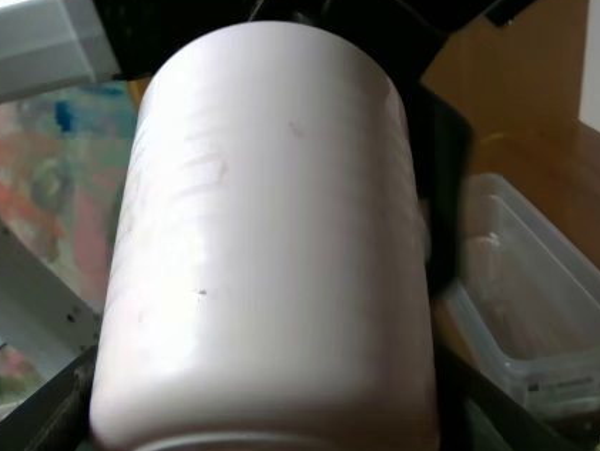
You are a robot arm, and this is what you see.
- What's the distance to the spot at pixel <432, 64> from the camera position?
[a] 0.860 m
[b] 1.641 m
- a
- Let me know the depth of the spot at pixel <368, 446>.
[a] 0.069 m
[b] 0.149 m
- a
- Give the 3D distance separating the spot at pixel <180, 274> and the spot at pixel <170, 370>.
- 0.015 m
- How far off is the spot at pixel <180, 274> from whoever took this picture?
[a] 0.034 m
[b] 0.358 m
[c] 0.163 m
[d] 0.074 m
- d
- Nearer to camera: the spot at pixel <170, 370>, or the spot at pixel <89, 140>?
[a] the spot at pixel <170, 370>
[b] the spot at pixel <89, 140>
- a
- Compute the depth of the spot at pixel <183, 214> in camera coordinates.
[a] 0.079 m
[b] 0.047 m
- a
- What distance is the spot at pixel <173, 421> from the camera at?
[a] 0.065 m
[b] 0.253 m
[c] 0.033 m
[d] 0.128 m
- a
